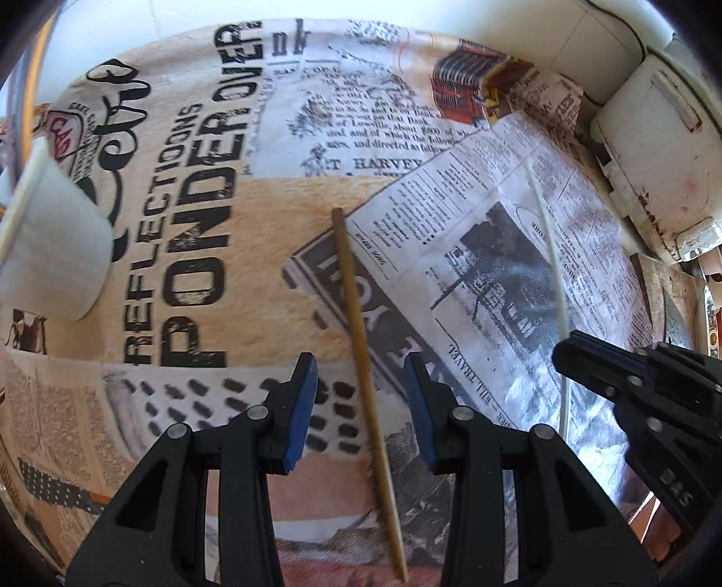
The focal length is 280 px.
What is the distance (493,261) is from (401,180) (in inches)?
3.04

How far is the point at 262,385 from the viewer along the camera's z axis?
0.399ft

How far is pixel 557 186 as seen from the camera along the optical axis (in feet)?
0.647

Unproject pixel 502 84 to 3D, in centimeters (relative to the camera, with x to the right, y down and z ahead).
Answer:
(16.4, -23.9, 22.4)

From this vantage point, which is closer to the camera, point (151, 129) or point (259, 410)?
point (259, 410)

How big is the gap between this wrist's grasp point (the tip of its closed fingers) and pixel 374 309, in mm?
28

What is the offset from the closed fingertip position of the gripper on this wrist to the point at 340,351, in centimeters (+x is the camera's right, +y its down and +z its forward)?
(-1.0, -0.6, 0.2)

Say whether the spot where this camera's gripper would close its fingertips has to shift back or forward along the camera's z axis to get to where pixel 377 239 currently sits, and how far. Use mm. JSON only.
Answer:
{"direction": "forward", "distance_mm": 21}

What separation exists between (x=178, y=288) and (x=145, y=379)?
54 mm

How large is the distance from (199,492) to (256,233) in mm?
127

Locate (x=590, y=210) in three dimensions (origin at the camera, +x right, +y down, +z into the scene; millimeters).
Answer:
(231, -81, 200)

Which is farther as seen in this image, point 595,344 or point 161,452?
point 595,344

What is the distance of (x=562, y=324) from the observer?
6.10 inches

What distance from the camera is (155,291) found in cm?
12.4

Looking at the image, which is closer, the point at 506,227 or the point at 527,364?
the point at 527,364

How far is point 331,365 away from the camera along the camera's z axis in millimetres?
129

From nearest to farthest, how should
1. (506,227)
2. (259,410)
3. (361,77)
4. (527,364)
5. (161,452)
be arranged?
(161,452) < (259,410) < (527,364) < (506,227) < (361,77)

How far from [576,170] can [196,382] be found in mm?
378

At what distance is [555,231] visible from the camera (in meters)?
0.178

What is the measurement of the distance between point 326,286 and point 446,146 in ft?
0.470

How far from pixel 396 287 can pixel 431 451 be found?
0.090 m

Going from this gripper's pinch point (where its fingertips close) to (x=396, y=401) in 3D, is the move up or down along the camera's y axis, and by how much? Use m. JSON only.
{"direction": "down", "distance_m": 0.019}

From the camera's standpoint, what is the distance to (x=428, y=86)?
208mm

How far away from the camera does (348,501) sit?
11.0cm

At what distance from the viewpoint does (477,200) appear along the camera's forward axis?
17.2cm

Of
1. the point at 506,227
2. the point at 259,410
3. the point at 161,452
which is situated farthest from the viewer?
the point at 506,227

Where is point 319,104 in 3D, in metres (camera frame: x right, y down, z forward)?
(-0.033, -0.145, 0.179)
